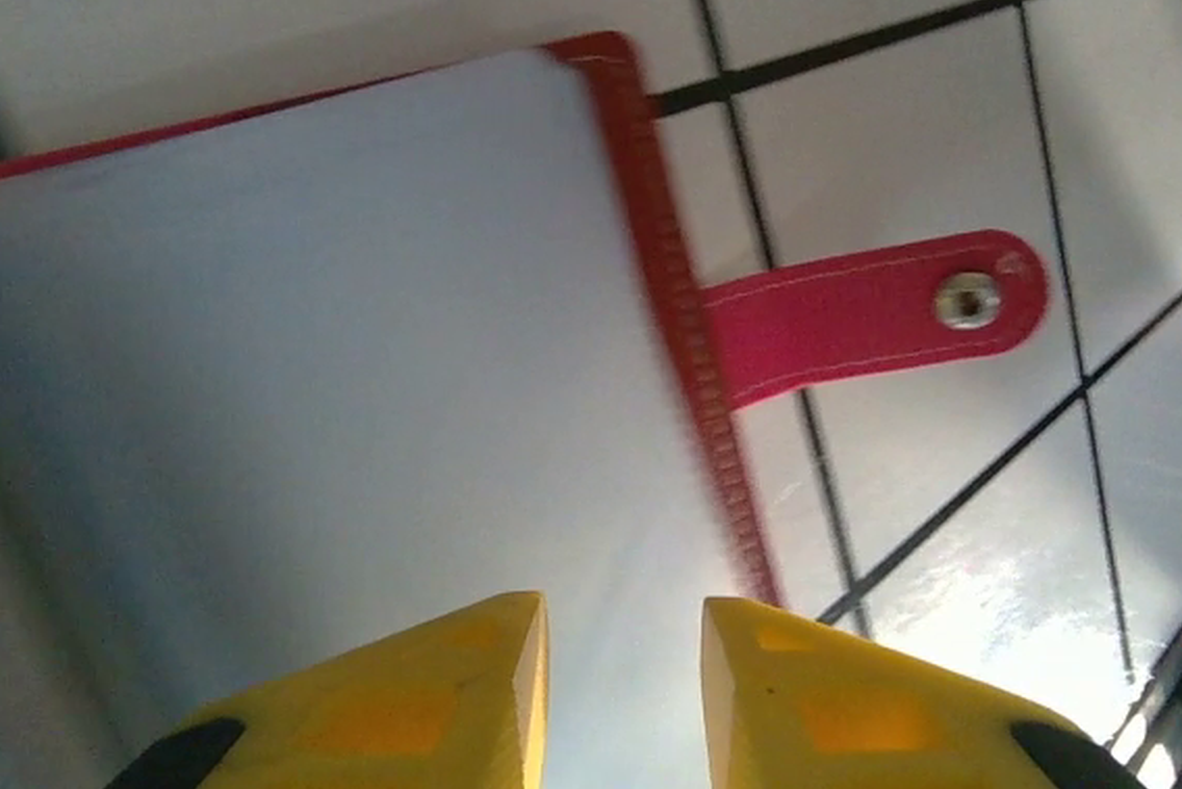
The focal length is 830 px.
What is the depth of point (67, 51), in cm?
8.4
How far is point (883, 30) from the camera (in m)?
0.160
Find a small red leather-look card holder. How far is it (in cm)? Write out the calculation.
Pixel: (962, 294)
Opposite edges: (716, 346), (1044, 278)
Size in the image = √((1044 - 716)² + (346 - 278)²) = 335 px
Actual size ≈ 5.5 cm
Distance from the camera = focal length · actual size / size in the image = 830 · 5.5 / 335 = 13.6 cm
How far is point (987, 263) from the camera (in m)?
0.134
